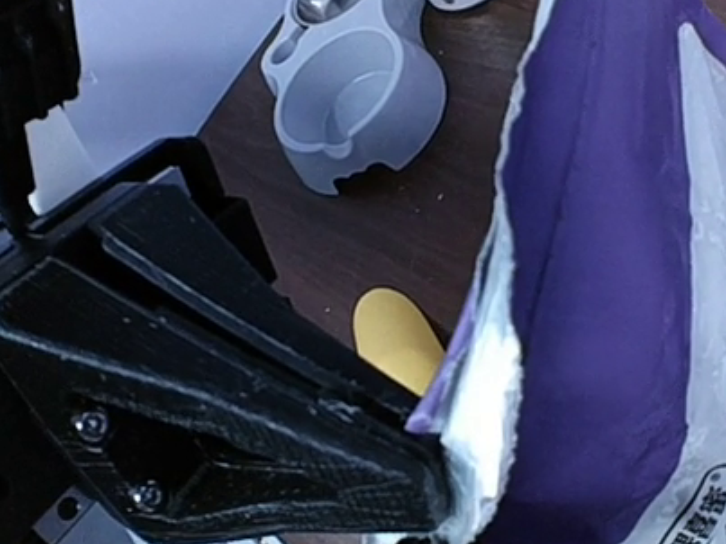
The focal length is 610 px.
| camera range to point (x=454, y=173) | 46.8 cm |
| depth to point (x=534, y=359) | 8.1 cm |
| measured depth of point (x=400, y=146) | 48.9 cm |
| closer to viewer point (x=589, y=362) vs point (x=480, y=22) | point (x=589, y=362) |
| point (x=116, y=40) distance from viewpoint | 64.1 cm |
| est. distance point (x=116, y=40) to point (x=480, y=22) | 41.8 cm |
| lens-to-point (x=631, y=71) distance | 7.7 cm |
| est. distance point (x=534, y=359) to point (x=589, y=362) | 0.8 cm |
